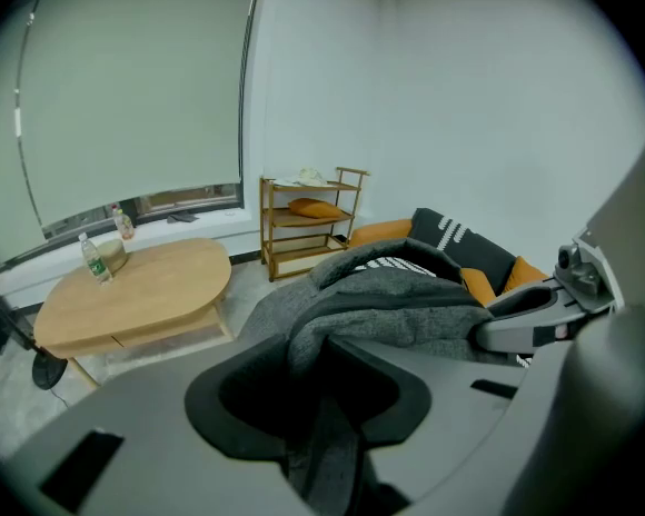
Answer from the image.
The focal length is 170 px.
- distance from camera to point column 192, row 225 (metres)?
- 1.121 metres
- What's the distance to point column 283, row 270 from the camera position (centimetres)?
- 140.5 centimetres
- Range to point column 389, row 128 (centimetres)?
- 133.3 centimetres
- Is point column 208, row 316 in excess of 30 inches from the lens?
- no
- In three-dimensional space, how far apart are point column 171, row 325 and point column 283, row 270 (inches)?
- 38.4 inches
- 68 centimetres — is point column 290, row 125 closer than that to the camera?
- no
